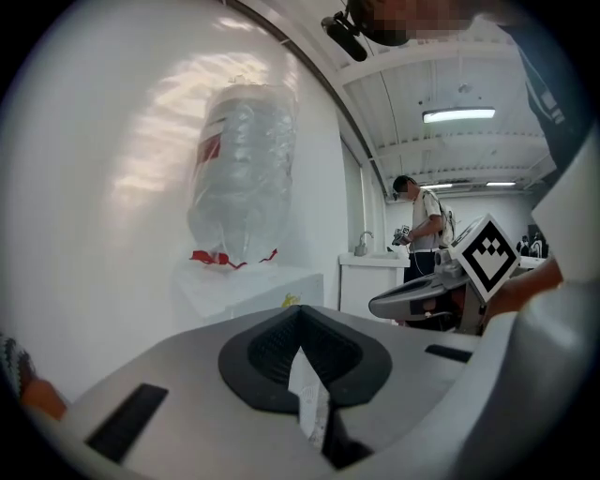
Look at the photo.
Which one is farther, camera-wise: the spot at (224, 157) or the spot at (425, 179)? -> the spot at (425, 179)
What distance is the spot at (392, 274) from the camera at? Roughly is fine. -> 0.87 m
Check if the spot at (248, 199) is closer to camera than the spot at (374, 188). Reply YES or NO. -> YES
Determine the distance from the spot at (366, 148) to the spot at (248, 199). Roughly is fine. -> 3.15 m
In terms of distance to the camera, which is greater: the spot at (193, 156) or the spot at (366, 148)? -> the spot at (366, 148)
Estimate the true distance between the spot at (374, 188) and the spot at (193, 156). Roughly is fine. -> 3.88 m
